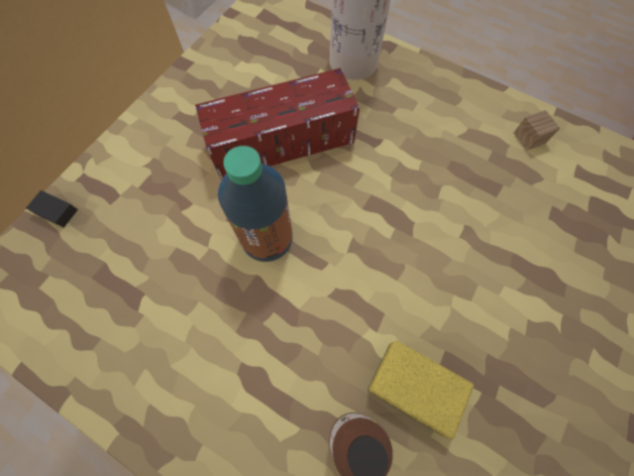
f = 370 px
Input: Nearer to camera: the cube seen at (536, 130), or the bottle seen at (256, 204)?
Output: the bottle
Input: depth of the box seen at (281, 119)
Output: 44.5 cm
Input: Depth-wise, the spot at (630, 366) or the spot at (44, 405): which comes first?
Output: the spot at (630, 366)
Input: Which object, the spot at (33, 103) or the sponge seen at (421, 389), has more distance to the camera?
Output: the spot at (33, 103)
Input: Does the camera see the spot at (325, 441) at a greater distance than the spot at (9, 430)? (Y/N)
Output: N
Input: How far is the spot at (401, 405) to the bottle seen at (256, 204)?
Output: 24.2 cm
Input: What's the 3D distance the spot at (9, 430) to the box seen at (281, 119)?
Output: 116.3 cm
